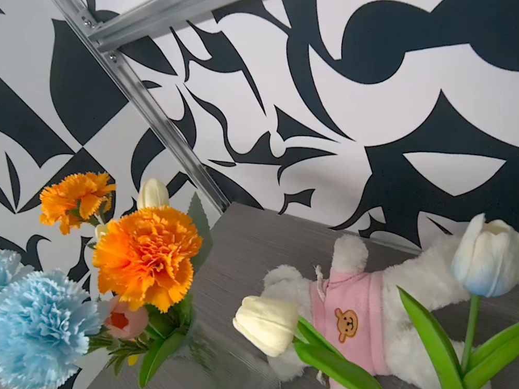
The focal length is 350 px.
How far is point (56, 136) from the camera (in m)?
0.634
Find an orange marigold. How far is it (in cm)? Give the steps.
Location: (149, 245)
Endpoints: (97, 244), (193, 269)
Apparent size = √((193 − 97)² + (269 − 244)²) = 99 px
Physical size ≈ 6.6 cm
Depth = focal length × physical size ÷ apparent size = 350 × 6.6 ÷ 99 = 23.3 cm
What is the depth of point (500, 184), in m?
0.394
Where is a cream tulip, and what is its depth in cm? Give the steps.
Location: (263, 320)
Endpoints: (234, 318), (294, 333)
Apparent size = √((294 − 234)² + (333 − 318)²) = 62 px
Physical size ≈ 4.2 cm
Depth = focal length × physical size ÷ apparent size = 350 × 4.2 ÷ 62 = 23.7 cm
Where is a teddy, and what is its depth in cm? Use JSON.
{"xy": [350, 303], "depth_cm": 43.5}
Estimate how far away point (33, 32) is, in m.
0.579
